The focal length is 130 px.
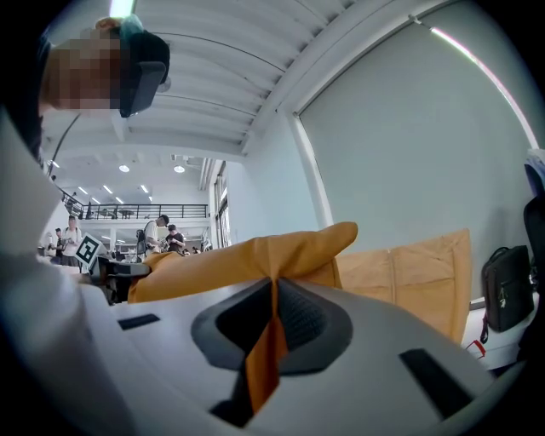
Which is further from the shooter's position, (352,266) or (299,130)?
(299,130)

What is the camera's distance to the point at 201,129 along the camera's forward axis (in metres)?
1.625

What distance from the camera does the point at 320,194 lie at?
42.31 inches

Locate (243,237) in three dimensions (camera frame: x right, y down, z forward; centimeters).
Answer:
(-53.6, 40.0, 228.4)

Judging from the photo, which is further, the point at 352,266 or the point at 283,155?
the point at 283,155

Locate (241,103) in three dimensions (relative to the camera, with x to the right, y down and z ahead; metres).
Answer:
(-0.417, -1.495, 1.377)

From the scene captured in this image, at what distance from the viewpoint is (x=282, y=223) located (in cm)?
133.7

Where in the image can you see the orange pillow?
[265, 353]

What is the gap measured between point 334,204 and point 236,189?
2074 mm

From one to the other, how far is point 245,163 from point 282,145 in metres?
1.041

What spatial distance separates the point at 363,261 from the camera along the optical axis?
0.621 metres

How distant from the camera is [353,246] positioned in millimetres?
882

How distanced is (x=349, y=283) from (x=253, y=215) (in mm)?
1519

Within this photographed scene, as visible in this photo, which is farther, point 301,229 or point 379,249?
point 301,229

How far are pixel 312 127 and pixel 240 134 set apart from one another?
50.71 inches

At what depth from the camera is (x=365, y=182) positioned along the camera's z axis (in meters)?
0.804

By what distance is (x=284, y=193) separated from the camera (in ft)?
4.256

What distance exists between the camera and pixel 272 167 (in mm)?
1491
